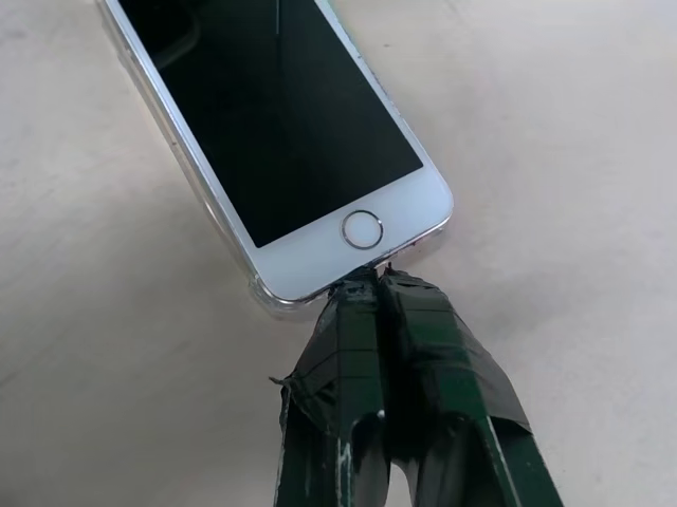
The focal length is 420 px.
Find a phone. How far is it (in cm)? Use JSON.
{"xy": [325, 195], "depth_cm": 10.4}
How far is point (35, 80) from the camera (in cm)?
11.0
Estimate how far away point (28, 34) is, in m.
0.112
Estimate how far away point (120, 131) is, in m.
0.109
